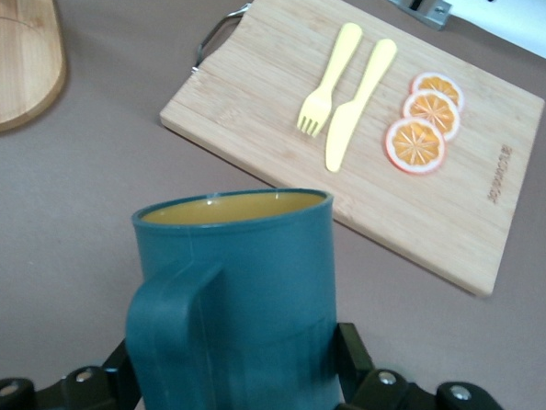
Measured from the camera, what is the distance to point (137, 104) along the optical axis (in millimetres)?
340

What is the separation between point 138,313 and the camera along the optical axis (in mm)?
97

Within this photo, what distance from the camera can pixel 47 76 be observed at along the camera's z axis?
330mm

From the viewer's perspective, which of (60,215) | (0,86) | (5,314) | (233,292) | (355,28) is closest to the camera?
(233,292)

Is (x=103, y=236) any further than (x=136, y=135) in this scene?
No

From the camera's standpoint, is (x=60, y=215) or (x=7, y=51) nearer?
(x=60, y=215)

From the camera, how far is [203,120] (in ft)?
1.059

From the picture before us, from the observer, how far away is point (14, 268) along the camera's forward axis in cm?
27.1

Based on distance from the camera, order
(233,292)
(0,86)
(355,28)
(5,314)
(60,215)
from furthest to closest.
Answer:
(355,28) → (0,86) → (60,215) → (5,314) → (233,292)

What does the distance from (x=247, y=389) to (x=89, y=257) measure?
0.703ft

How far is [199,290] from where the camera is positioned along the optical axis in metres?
0.101

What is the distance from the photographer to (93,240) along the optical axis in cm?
28.7

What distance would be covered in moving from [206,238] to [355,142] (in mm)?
253

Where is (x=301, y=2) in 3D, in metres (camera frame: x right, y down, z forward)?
(0.031, -0.223, 0.395)

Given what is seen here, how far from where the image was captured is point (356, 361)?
121mm

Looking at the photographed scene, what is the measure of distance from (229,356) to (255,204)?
7.9cm

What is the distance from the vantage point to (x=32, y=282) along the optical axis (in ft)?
0.884

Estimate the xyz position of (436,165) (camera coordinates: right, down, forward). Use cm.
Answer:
(15.1, -3.7, 33.1)

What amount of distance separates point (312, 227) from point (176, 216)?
0.069 m

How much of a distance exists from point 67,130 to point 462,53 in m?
0.433

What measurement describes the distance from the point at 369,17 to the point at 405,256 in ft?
0.883

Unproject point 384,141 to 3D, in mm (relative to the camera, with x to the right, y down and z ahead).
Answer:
(105, -60, 339)

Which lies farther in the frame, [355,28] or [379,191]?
[355,28]
